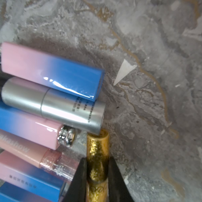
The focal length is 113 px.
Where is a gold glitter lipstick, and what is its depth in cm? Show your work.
Position in the image: (97, 145)
Opposite edges: (86, 165), (108, 165)
Size in pixels = 108 - 86 = 22 px
True size: about 1.7 cm
Distance from the camera = focal length * true size / size in pixels = 113 * 1.7 / 22 = 8.7 cm
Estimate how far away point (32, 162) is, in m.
0.101
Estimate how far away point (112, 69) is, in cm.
8.4
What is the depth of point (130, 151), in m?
0.097
